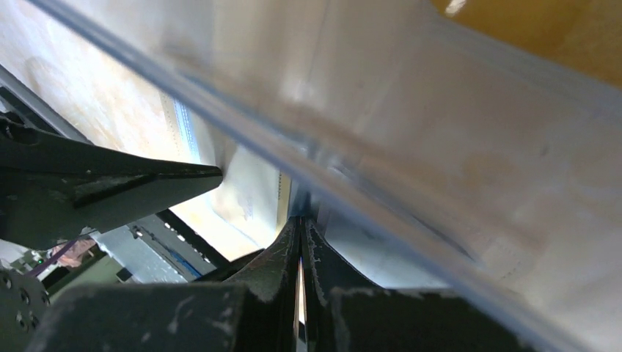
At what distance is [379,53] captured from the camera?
0.268ft

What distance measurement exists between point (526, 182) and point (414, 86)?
0.037 metres

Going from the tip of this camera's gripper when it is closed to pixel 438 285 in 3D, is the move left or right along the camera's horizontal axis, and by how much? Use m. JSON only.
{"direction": "right", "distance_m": 0.051}

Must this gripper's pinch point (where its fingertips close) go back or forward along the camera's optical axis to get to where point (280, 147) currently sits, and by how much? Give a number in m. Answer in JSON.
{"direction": "back", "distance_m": 0.025}

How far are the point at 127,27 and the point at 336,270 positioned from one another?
0.466 feet

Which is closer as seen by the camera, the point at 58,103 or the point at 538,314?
the point at 538,314

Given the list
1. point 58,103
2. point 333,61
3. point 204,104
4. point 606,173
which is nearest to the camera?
point 606,173

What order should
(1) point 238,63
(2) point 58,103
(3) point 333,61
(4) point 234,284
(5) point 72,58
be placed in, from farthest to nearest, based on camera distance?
(2) point 58,103
(5) point 72,58
(1) point 238,63
(3) point 333,61
(4) point 234,284

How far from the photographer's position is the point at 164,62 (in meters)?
0.141

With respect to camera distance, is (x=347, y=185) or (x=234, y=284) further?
(x=347, y=185)

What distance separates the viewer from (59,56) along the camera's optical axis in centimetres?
21.1

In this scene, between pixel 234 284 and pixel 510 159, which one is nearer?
pixel 234 284

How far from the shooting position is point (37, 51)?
0.769 ft

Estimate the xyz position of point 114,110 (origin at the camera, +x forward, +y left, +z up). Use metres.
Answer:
(0.214, 0.134, 0.046)

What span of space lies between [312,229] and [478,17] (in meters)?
0.085

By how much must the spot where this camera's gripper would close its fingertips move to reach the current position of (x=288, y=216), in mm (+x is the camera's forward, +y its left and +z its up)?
(2, 7, 2)

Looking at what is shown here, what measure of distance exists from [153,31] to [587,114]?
0.489 ft

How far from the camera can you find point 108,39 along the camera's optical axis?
0.158 m

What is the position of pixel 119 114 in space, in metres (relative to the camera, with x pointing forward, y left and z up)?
(0.210, 0.128, 0.043)

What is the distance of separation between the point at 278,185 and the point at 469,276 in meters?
0.081

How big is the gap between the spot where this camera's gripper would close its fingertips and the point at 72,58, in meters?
0.184

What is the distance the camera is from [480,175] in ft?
0.280

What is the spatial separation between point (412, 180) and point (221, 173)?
3.71 inches

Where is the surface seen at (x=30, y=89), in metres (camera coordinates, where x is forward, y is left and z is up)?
(0.315, 0.282, 0.090)

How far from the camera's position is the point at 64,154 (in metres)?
0.098

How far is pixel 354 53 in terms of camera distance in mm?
85

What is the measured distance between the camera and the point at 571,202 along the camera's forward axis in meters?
0.076
